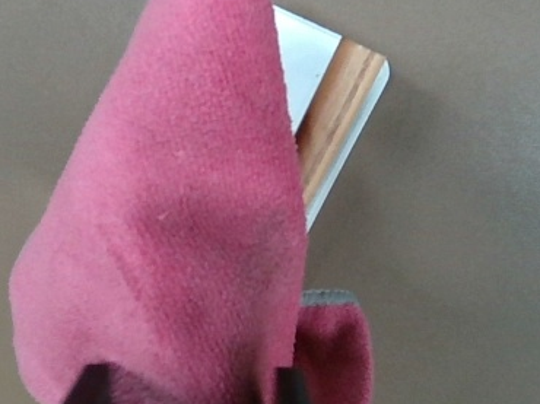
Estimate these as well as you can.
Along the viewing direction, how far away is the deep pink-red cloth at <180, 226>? 142 mm.
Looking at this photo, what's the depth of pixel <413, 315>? 309 mm.
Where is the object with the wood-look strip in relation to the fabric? It is partly hidden behind or under the fabric, sticking out at the upper right.
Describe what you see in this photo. A fuzzy pink cloth fills much of the left and middle of the view, above a plain grey-brown surface. Part of a flat object with a white face, a wood-look strip and a pale edge shows from behind it. Dark, blurry tips can be seen at the bottom edge.
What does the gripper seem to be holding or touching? The pink cloth
